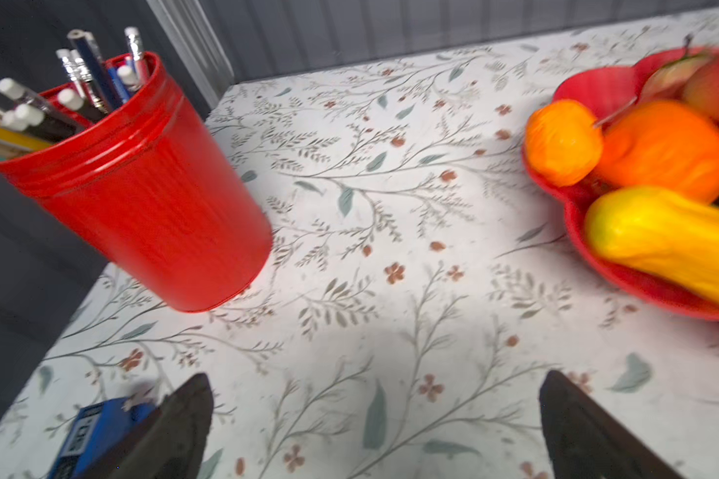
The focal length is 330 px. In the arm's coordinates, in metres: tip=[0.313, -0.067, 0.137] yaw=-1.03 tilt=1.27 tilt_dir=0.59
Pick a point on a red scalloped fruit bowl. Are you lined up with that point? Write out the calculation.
Red scalloped fruit bowl: pixel (602, 88)
Spot straight below the gripper: (409, 471)
Gap right in the picture ≈ 0.188 m
Gap up in the picture ≈ 0.226 m
Picture right, in the arm's axes = (cos(yaw), sin(yaw)) = (cos(-1.03), sin(-1.03)) = (0.515, -0.857)
Picture up, in the arm's axes = (-sin(yaw), cos(yaw)) = (0.857, 0.515)
Move = gap right × picture right + gap up × picture up = 0.188 × (0.515, -0.857) + 0.226 × (0.857, 0.515) = (0.291, -0.045) m
Goal = tip + move = (0.313, -0.067) + (0.291, -0.045) = (0.604, -0.112) m
Length of the move = √(0.291² + (-0.045)²) = 0.294 m
Lined up (within 0.02 m)? 0.294 ≥ 0.02, so no
